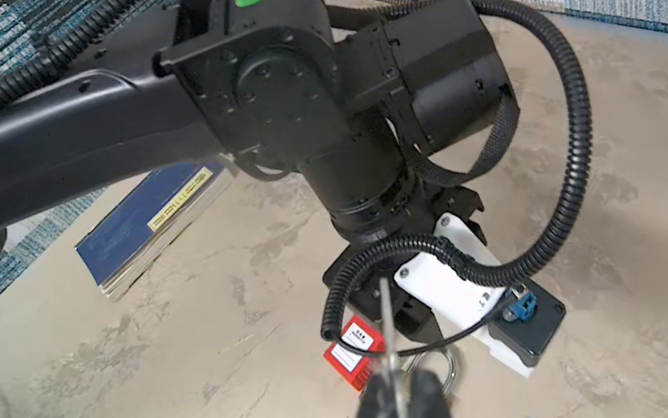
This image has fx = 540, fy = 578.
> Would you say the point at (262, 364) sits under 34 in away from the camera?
yes
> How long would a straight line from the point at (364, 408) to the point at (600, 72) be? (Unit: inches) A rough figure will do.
About 22 in, straight-line.
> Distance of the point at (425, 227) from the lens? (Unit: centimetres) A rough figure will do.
I'd estimate 33 cm.
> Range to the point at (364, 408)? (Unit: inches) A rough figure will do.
It's roughly 4 in from the lens.
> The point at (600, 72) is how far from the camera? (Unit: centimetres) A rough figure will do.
It's roughly 55 cm from the lens.
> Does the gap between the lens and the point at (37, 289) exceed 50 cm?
yes
